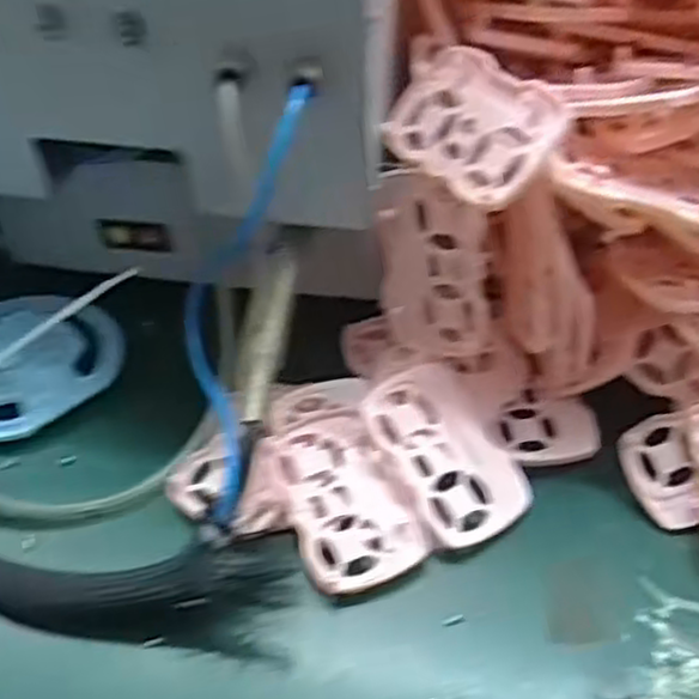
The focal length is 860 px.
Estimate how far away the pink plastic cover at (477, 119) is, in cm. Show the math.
Edges: (405, 89), (546, 166)
Physical size ≈ 6.9 cm
Apparent size = √((546 − 405)² + (166 − 89)²) = 161 px
Depth = focal length × physical size ÷ apparent size = 860 × 6.9 ÷ 161 = 36.9 cm
